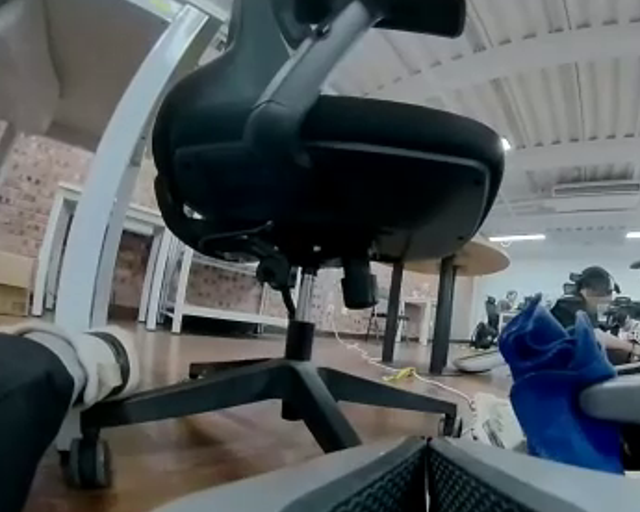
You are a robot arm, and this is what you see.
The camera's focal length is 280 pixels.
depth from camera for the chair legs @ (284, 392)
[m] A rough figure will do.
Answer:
0.43 meters
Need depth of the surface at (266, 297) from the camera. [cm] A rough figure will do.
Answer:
300 centimeters
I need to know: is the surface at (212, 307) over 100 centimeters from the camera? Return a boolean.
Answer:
True
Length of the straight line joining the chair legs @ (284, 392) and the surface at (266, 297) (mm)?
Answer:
2623 millimeters
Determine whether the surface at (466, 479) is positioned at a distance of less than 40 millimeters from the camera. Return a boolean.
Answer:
False
